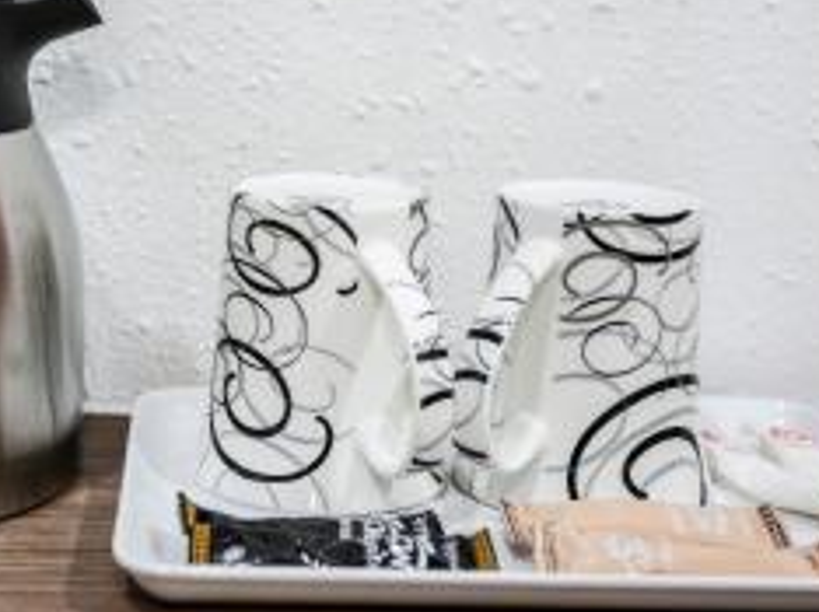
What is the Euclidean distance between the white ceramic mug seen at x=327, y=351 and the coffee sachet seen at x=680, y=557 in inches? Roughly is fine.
5 inches
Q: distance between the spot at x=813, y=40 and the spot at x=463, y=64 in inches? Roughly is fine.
6 inches
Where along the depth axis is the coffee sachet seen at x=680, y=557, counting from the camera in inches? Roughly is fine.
20 inches
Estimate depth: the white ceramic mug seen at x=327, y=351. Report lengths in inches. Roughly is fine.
22 inches
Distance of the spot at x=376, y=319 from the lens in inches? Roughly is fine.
22 inches
